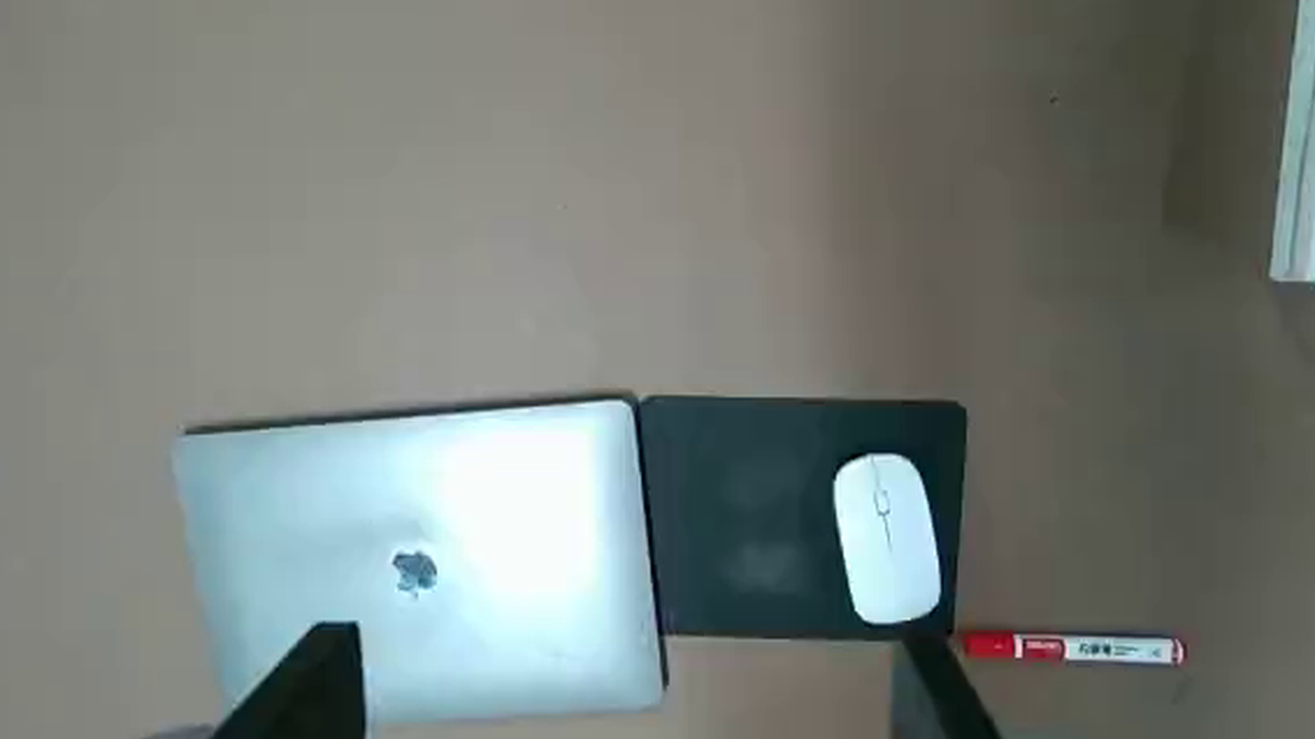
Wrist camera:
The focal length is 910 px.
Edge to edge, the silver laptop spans 21.1 cm.
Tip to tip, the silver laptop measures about 30.3 cm.
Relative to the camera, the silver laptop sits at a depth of 59.0 cm.
